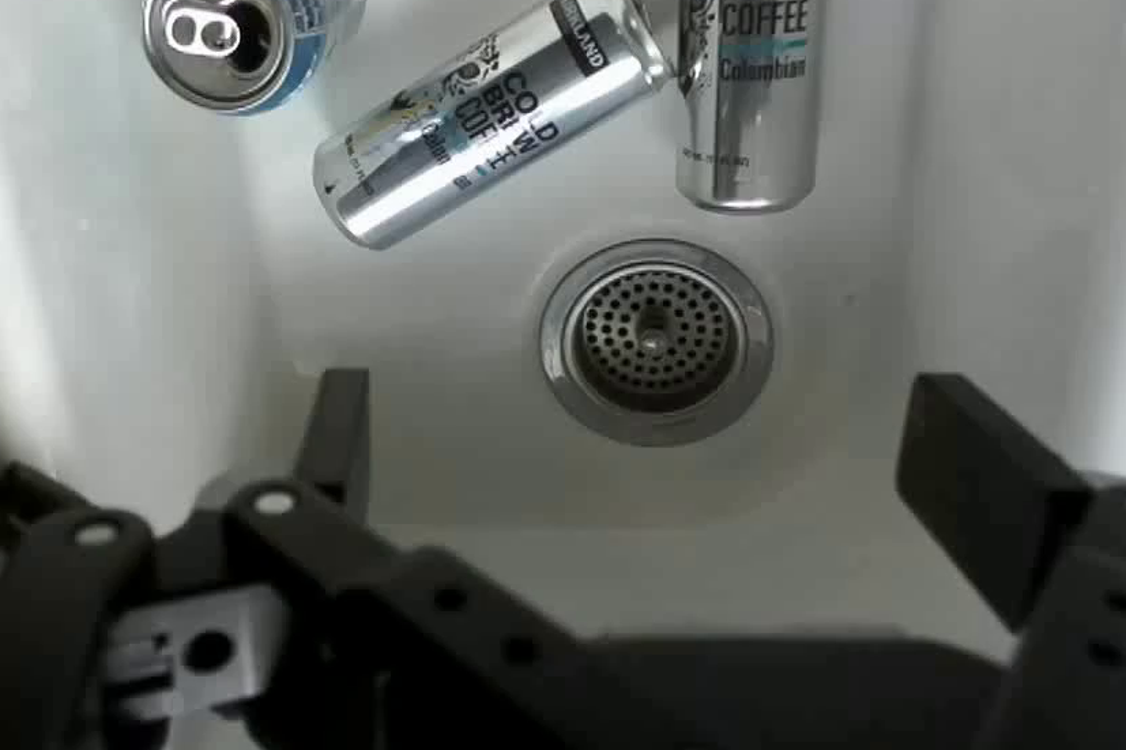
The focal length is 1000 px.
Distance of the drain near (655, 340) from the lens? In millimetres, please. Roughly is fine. Around 507 millimeters.
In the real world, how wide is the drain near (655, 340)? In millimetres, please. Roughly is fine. It's about 114 millimeters across.
